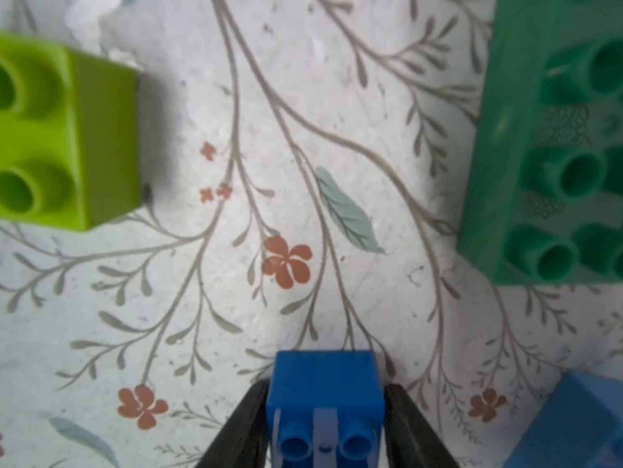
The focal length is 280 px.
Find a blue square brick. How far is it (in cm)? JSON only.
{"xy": [324, 409], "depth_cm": 7.7}
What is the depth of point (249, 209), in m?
0.076
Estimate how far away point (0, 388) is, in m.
0.094
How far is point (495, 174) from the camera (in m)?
0.062
